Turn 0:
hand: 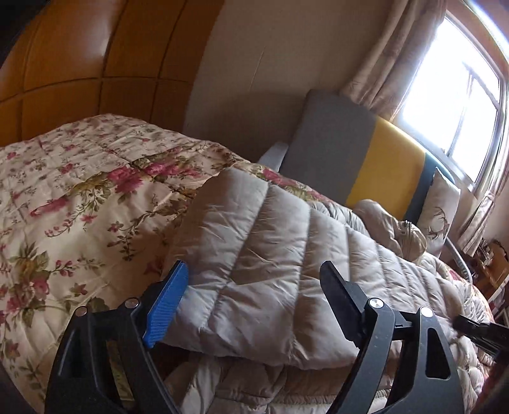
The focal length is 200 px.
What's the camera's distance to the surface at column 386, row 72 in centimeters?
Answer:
71.6cm.
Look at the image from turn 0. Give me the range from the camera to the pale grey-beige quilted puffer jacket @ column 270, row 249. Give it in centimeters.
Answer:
12.6cm.
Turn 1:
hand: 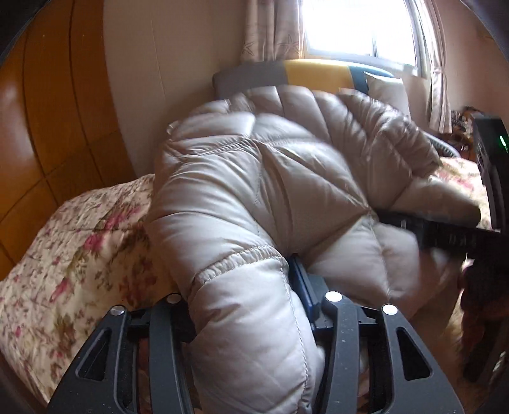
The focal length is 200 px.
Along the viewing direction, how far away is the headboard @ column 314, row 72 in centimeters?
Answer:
80.6cm.
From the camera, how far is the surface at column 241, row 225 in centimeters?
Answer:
10.0cm.
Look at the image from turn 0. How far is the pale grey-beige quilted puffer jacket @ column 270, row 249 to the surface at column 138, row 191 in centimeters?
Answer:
19.8cm.
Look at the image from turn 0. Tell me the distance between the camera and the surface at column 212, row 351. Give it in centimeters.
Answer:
8.4cm.
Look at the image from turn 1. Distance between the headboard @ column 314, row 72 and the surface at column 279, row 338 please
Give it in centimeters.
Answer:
112.3cm.
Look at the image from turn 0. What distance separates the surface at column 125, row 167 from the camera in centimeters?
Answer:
25.7cm.
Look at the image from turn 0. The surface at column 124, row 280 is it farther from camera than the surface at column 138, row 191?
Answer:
No.
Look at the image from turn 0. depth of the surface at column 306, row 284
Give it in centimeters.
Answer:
11.4cm.
